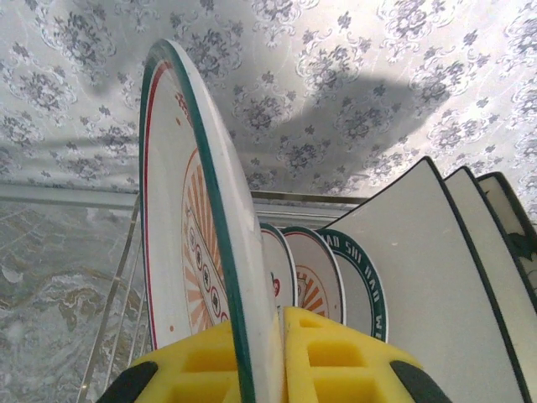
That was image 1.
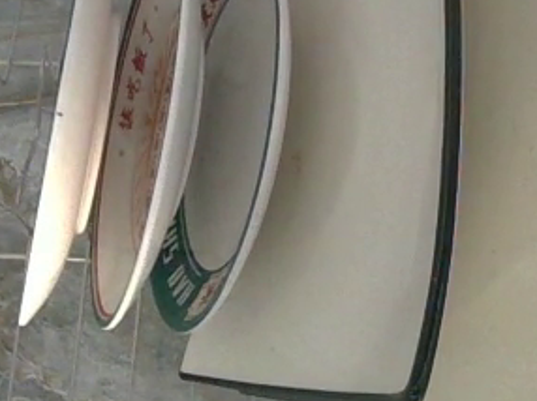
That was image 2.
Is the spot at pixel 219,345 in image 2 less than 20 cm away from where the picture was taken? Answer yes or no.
no
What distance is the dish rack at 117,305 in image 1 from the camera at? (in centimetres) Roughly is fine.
39 cm
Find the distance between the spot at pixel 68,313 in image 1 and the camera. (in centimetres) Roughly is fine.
38 cm
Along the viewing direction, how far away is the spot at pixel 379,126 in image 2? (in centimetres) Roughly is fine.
22 cm
